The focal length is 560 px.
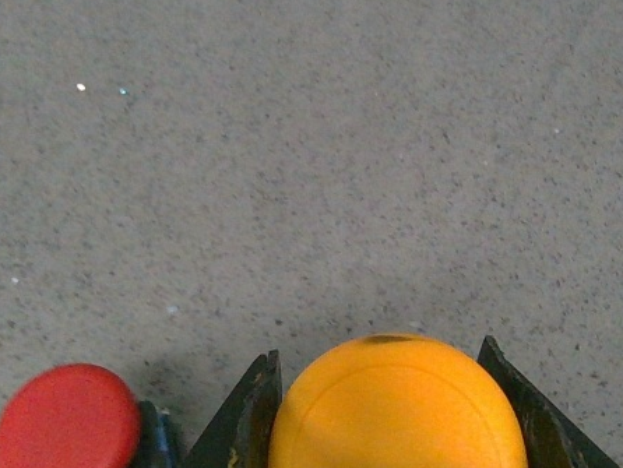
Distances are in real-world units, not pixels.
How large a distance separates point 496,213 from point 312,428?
0.227 m

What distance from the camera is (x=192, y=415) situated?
0.721 ft

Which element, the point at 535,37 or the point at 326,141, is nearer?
the point at 326,141

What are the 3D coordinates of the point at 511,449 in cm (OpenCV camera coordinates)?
(2.7, 2.9, 7.4)

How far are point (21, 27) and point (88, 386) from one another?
28.6 centimetres

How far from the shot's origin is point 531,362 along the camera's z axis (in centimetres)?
23.6

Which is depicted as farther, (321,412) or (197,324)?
(197,324)

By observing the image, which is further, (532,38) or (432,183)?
(532,38)

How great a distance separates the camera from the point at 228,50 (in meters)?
0.341

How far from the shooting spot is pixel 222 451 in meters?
0.070

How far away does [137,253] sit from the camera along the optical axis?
0.853 ft

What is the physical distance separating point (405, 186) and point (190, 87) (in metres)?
0.137

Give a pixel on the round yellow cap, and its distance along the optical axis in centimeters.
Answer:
(400, 453), 7.4 centimeters

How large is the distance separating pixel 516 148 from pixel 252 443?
27.1cm

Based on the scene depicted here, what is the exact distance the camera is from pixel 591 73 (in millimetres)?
339

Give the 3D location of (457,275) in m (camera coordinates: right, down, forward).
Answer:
(0.068, 0.020, 0.260)

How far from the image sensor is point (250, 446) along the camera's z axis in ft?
0.237

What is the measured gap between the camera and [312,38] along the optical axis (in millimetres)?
350
